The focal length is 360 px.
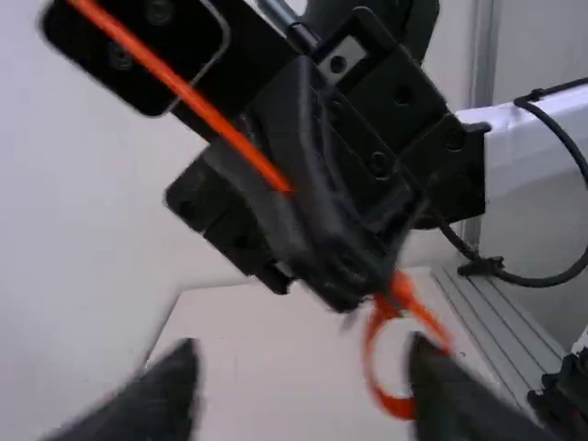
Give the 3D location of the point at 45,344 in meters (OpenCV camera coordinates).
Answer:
(-0.385, 0.182, 0.533)

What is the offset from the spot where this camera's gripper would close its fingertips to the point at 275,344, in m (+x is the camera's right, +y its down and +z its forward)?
(-0.057, 0.222, 0.666)

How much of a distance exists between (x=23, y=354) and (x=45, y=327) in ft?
0.169

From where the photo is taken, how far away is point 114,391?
662 mm

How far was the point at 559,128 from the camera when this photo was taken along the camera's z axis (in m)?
0.230

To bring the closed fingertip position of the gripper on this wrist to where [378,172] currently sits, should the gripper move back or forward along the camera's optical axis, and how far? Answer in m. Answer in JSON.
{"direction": "forward", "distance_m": 0.021}

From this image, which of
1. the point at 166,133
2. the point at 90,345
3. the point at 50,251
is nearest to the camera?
the point at 50,251

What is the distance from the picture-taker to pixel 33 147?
22.28 inches

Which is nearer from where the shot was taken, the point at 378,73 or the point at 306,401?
the point at 378,73

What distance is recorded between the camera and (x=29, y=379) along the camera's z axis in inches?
19.58

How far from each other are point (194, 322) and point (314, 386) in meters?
0.360

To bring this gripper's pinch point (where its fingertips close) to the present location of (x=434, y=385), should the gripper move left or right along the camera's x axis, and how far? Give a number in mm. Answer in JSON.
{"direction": "right", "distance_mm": 26}

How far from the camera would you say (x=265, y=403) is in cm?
62.6

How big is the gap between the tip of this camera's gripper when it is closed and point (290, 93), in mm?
70

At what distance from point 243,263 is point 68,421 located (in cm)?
60.3

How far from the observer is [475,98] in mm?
806

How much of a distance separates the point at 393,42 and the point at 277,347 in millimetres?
711

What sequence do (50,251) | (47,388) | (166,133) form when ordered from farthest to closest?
1. (166,133)
2. (50,251)
3. (47,388)

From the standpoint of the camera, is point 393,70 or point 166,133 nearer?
point 393,70

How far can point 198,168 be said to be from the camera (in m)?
0.126

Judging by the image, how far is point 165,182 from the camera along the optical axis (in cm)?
88.8

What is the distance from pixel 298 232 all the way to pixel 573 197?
1.068m

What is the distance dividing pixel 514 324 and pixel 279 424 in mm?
482

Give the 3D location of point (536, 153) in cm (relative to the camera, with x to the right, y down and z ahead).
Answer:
(15.6, -4.7, 23.6)

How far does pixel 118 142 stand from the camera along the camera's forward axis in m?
0.803

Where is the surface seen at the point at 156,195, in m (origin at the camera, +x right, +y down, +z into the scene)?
(-0.366, -0.073, 0.902)

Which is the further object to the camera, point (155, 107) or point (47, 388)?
point (47, 388)
